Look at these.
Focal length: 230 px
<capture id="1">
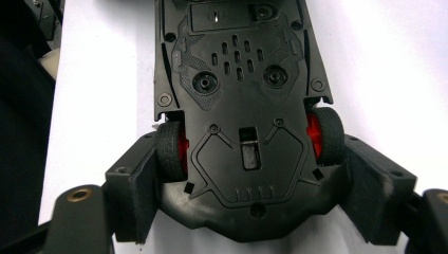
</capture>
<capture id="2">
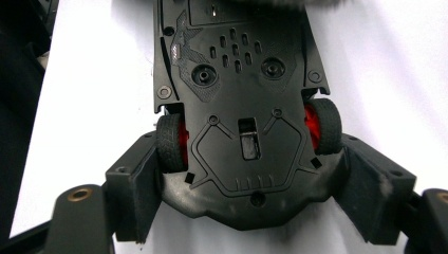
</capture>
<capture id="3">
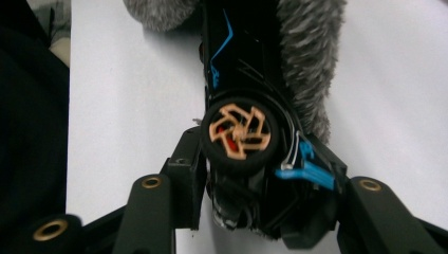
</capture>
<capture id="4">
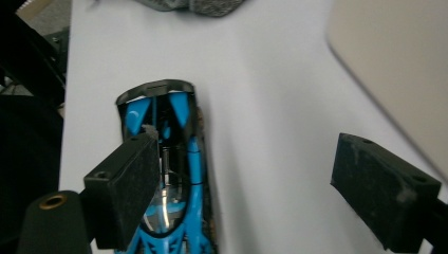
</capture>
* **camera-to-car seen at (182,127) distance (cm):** 18.0
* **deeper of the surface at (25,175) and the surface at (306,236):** surface at (25,175)
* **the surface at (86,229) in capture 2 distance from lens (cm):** 4.8
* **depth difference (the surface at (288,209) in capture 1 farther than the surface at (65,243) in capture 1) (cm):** 2.6
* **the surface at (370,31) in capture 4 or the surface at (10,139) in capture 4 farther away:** surface at (10,139) in capture 4
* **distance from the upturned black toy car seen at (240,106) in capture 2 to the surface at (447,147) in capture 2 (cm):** 10.8
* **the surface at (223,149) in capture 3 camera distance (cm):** 6.7
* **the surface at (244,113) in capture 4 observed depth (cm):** 20.9
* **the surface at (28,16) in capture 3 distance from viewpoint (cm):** 39.3
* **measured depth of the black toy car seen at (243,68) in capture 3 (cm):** 7.7
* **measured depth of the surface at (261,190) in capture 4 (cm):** 17.9
